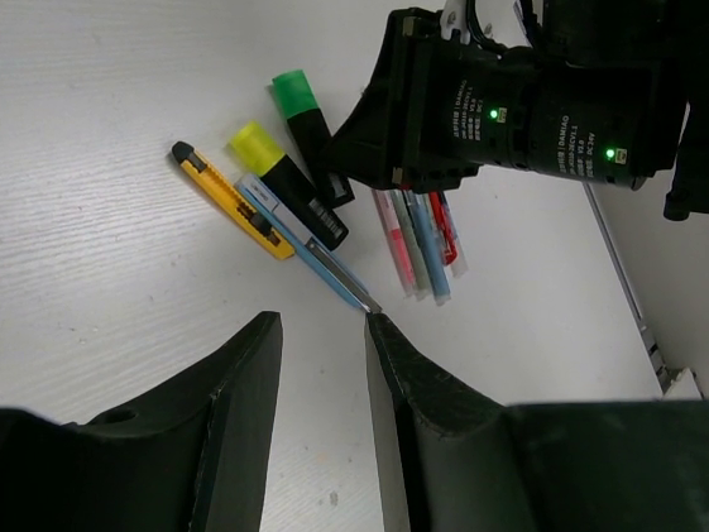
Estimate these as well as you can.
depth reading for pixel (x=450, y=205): 456 mm.
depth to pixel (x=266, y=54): 369 mm.
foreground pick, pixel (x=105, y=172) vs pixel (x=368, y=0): Pixel (x=105, y=172).
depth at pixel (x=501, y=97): 242 mm.
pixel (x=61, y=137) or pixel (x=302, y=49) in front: Pixel (x=61, y=137).
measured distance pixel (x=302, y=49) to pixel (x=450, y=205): 185 mm.
